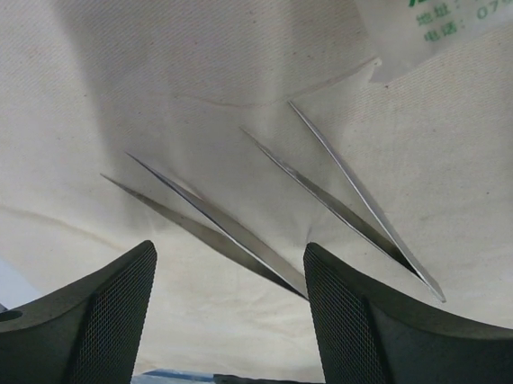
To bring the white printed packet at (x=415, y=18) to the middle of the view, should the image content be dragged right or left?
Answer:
left
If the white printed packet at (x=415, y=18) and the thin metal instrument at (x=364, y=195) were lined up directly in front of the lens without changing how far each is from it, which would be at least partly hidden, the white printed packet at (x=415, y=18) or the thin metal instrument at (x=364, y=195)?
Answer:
the thin metal instrument
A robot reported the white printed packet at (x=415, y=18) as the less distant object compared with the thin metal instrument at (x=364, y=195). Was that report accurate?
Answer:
yes
